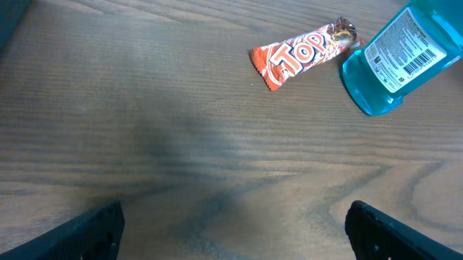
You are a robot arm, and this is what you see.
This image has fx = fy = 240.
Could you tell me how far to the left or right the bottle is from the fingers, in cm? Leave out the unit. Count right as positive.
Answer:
15.8
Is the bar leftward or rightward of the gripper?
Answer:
right
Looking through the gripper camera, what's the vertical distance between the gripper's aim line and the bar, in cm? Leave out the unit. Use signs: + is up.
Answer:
3.1
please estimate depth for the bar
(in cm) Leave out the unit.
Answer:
26.1
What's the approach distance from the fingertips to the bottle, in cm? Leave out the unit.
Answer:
15.9
